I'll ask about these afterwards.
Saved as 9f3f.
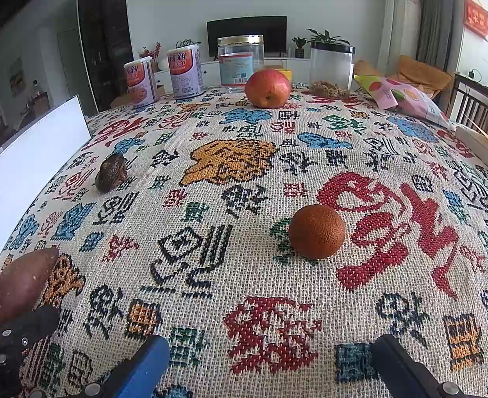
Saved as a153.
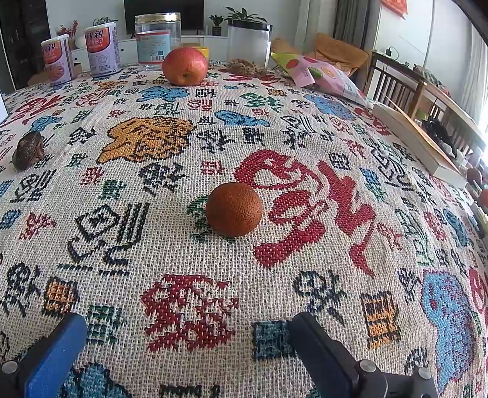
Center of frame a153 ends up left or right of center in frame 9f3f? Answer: right
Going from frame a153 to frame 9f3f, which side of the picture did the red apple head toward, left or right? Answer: right
